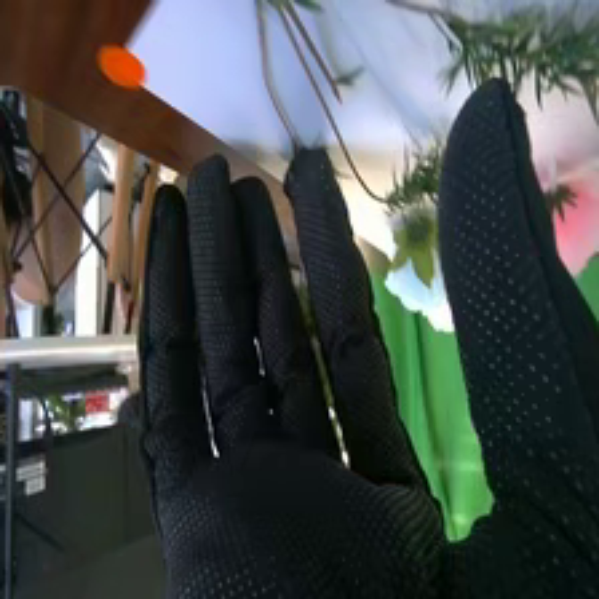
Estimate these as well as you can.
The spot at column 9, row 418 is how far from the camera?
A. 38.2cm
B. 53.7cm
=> B
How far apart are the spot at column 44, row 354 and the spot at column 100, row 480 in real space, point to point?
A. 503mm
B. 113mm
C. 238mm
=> C
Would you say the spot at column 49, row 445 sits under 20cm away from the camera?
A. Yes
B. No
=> B
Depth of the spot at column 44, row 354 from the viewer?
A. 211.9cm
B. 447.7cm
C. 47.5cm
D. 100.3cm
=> C
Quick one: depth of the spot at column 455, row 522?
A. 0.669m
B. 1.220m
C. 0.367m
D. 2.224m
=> B
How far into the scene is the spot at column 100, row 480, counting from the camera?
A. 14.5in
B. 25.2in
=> B
